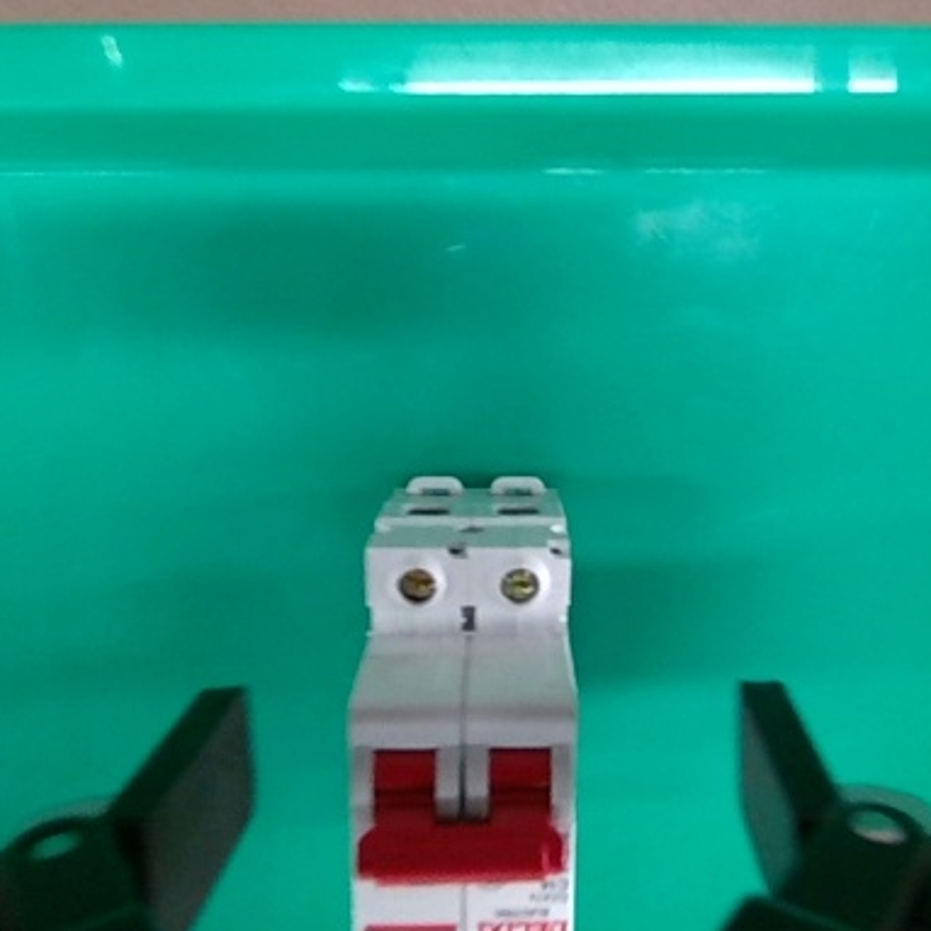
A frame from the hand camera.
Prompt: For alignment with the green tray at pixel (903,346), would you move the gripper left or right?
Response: Right.

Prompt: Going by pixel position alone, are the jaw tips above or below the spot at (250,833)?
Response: Above.

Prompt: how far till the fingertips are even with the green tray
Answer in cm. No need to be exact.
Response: 4 centimeters.

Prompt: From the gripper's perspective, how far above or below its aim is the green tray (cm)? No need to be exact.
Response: Up 6 centimeters.

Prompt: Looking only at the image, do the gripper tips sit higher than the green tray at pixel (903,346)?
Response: No.

